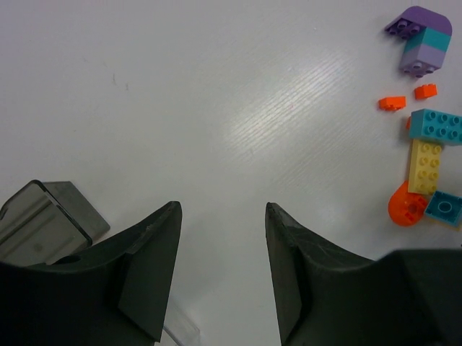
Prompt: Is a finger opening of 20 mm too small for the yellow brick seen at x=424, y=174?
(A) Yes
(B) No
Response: (A)

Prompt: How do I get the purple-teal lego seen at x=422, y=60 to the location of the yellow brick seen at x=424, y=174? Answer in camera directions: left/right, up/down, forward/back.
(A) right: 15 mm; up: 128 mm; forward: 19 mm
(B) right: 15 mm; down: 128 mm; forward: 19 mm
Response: (B)

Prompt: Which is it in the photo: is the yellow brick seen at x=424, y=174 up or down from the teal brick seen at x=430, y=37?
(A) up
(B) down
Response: (B)

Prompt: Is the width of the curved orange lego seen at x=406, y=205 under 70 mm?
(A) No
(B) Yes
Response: (B)

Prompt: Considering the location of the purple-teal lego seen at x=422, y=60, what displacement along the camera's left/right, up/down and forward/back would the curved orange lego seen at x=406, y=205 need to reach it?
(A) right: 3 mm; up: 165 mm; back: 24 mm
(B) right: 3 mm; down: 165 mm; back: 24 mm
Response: (A)

